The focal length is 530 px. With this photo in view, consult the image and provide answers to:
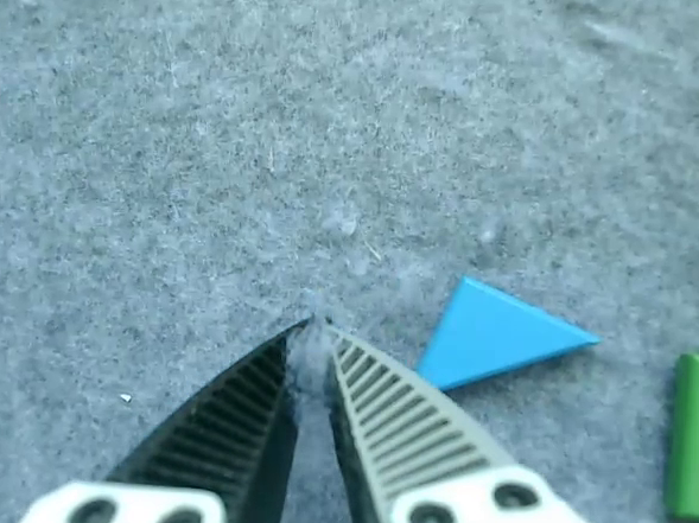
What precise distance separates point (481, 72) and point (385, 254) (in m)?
0.06

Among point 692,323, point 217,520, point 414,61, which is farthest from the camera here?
point 414,61

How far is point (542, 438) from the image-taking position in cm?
12.9

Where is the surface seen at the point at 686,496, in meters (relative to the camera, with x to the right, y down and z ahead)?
(0.071, 0.050, 0.115)

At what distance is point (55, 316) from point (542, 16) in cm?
16.2

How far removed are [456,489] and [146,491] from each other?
0.04 metres

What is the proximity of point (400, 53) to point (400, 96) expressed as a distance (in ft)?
0.04

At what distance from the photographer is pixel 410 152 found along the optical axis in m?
0.15

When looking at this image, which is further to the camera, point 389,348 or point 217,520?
point 389,348

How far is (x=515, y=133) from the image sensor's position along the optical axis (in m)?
0.14

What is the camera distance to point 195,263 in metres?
0.15

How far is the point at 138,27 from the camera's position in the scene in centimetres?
16.9

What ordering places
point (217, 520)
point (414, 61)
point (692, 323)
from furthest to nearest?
1. point (414, 61)
2. point (692, 323)
3. point (217, 520)

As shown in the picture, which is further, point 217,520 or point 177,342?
point 177,342

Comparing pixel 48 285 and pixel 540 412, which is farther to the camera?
pixel 48 285

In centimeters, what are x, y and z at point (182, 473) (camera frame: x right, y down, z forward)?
(-2.6, 3.3, 8.4)

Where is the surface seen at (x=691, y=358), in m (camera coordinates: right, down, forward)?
(0.076, 0.022, 0.120)

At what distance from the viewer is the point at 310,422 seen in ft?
0.45

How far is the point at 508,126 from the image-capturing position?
0.14 metres

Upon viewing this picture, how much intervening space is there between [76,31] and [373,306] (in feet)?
0.44

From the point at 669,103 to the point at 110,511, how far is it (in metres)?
0.15

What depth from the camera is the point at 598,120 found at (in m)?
0.14

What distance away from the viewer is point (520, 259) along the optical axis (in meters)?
0.14
